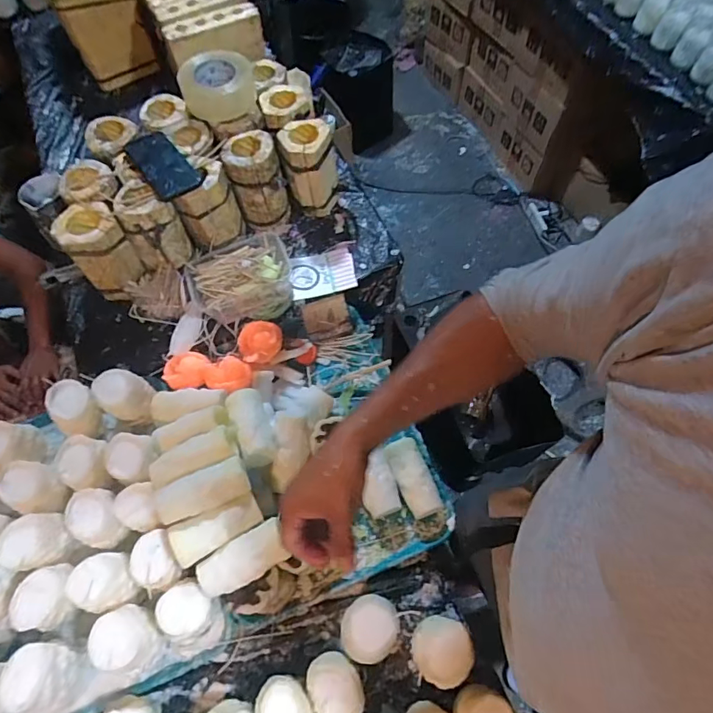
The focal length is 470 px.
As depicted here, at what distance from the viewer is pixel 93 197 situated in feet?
2.382

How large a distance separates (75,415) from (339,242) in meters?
0.523

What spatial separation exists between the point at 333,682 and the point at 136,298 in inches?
24.35

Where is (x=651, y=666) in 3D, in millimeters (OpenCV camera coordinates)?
(156, 164, 246)

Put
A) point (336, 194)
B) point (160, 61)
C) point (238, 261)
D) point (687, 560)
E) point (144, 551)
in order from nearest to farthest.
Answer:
point (687, 560)
point (144, 551)
point (238, 261)
point (336, 194)
point (160, 61)

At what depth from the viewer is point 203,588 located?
0.573m

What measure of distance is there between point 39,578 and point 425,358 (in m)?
0.561

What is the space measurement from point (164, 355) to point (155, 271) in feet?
0.513

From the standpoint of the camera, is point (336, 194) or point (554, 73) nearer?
point (336, 194)

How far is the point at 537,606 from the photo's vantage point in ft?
1.135

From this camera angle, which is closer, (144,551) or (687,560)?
(687,560)

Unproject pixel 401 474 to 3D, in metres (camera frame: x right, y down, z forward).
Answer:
(0.066, 0.175, 0.690)

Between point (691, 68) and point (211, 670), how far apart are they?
63.73 inches

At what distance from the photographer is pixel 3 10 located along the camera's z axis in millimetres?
1226

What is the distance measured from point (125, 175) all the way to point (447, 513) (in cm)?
73.7

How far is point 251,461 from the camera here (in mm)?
650

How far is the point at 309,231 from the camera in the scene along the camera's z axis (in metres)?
0.894

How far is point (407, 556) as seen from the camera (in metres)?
0.666

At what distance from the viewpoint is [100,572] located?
0.596m

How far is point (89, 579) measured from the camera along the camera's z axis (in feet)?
1.927

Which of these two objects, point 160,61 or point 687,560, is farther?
point 160,61

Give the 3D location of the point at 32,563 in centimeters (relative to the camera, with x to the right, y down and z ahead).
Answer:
(-42.4, 27.1, 60.9)

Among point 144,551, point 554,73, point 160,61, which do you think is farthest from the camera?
point 554,73
